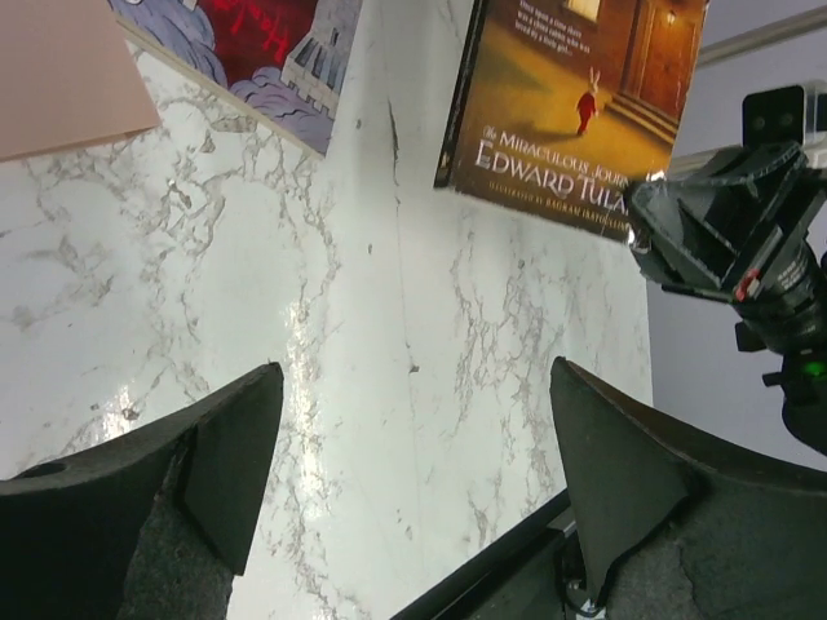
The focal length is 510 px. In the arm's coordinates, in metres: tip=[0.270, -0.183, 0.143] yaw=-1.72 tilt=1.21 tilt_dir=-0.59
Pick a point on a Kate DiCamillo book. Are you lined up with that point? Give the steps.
Kate DiCamillo book: pixel (570, 96)
Spot straight below the gripper: (207, 377)
Error right in the image ≈ 0.112 m
Error up in the image ≈ 0.136 m
Image right, in the arm's axes = (cos(yaw), sin(yaw)) = (cos(-1.72), sin(-1.72)) = (-0.149, -0.989)
Image up, in the arm's axes = (-sin(yaw), cos(yaw)) = (0.989, -0.149)
Move = error right × image right + error up × image up = 0.112 × (-0.149, -0.989) + 0.136 × (0.989, -0.149) = (0.118, -0.131) m
Goal = tip + move = (0.270, -0.183) + (0.118, -0.131) = (0.388, -0.314) m
Distance to move = √(0.118² + (-0.131)²) = 0.176 m
Lined up (within 0.02 m)? 0.176 ≥ 0.02, so no
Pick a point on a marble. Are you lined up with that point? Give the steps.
Marble: pixel (185, 255)
Spot straight below the gripper: (207, 377)
Error right in the image ≈ -0.014 m
Error up in the image ≈ 0.055 m
Image right, in the arm's axes = (cos(yaw), sin(yaw)) = (cos(-1.72), sin(-1.72)) = (-0.149, -0.989)
Image up, in the arm's axes = (-sin(yaw), cos(yaw)) = (0.989, -0.149)
Move = error right × image right + error up × image up = -0.014 × (-0.149, -0.989) + 0.055 × (0.989, -0.149) = (0.056, 0.006) m
Goal = tip + move = (0.270, -0.183) + (0.056, 0.006) = (0.326, -0.177) m
Distance to move = √(0.056² + 0.006²) = 0.056 m
Lined up (within 0.02 m)? 0.056 ≥ 0.02, so no
